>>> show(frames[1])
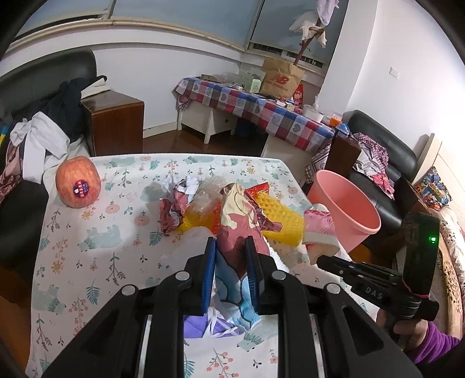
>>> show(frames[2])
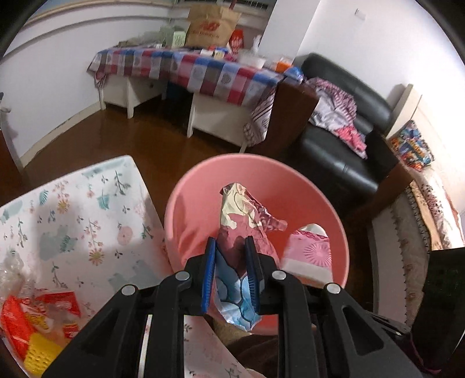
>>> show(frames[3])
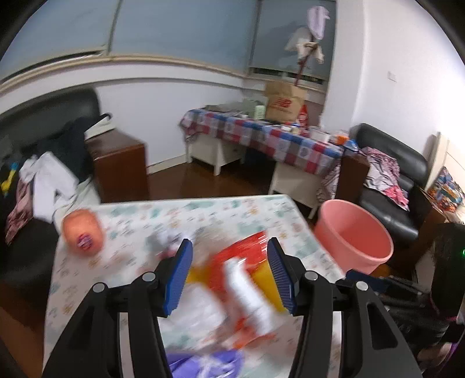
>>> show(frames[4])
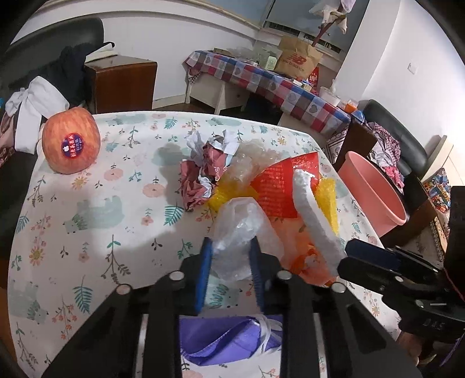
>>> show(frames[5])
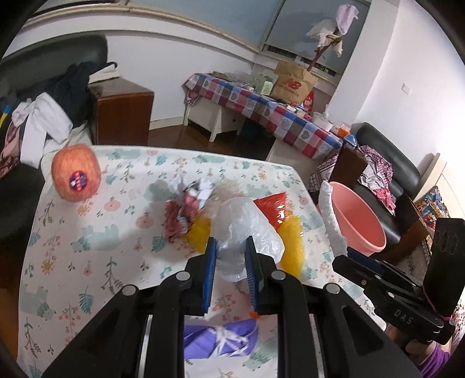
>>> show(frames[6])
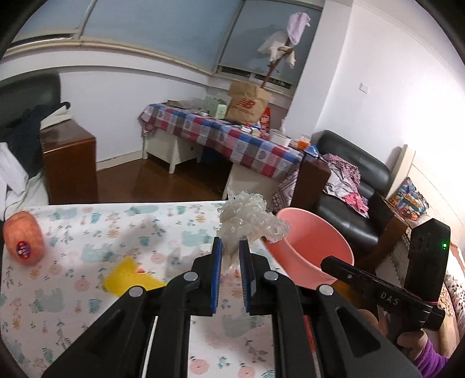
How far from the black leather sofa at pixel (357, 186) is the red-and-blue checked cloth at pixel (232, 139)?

The direct distance between the red-and-blue checked cloth at pixel (232, 139) and the black leather sofa at pixel (357, 186) works out to 1054 mm.

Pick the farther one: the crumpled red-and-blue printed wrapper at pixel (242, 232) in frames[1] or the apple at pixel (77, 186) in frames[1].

Ranking the crumpled red-and-blue printed wrapper at pixel (242, 232) in frames[1] and the apple at pixel (77, 186) in frames[1] by depth, the farther comes out as the apple.

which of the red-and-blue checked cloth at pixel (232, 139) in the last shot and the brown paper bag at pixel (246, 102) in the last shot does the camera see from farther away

Of the red-and-blue checked cloth at pixel (232, 139) in the last shot and the brown paper bag at pixel (246, 102) in the last shot, the more remote from the camera is the brown paper bag.

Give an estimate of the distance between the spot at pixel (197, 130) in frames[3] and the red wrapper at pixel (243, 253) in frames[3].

The distance of the spot at pixel (197, 130) in frames[3] from the red wrapper at pixel (243, 253) in frames[3] is about 1426 mm.

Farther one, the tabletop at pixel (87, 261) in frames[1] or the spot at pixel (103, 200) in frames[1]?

When the tabletop at pixel (87, 261) in frames[1] and the spot at pixel (103, 200) in frames[1] are compared by camera distance, the farther is the spot at pixel (103, 200) in frames[1].

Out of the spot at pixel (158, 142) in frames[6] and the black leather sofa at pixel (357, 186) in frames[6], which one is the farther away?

Seen from the camera, of the spot at pixel (158, 142) in frames[6] and the black leather sofa at pixel (357, 186) in frames[6] the further one is the spot at pixel (158, 142) in frames[6].

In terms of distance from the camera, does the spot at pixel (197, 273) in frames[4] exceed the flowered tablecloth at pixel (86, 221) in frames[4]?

no

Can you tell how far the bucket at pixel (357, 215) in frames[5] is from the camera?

The camera is separated from the bucket at pixel (357, 215) in frames[5] by 441 mm.

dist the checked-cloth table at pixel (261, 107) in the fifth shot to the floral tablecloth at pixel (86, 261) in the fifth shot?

distance from the checked-cloth table at pixel (261, 107) in the fifth shot to the floral tablecloth at pixel (86, 261) in the fifth shot is roughly 1234 mm

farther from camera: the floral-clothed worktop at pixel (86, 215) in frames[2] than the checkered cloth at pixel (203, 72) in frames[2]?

no

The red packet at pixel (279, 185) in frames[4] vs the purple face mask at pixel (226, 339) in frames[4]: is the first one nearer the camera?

no

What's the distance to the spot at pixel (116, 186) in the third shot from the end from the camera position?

Measured from the camera, the spot at pixel (116, 186) in the third shot from the end is 163 mm away.

